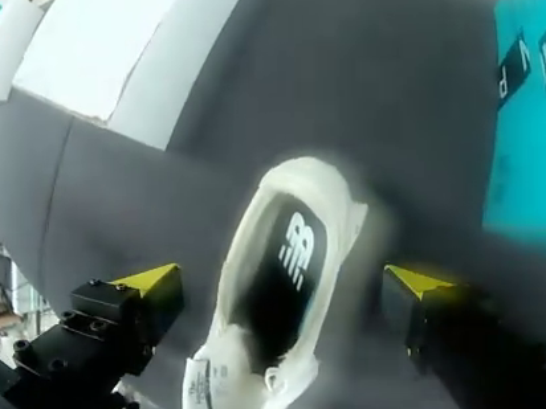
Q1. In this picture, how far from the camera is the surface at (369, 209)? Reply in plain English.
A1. Somewhere near 25 centimeters.

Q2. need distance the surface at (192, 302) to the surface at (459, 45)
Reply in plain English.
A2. Just about 42 centimeters.

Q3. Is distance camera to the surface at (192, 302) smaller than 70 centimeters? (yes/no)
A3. yes

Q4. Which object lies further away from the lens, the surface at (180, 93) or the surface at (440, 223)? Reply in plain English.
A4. My answer is the surface at (180, 93).

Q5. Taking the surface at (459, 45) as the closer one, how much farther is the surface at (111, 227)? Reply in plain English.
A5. 11 centimeters farther.

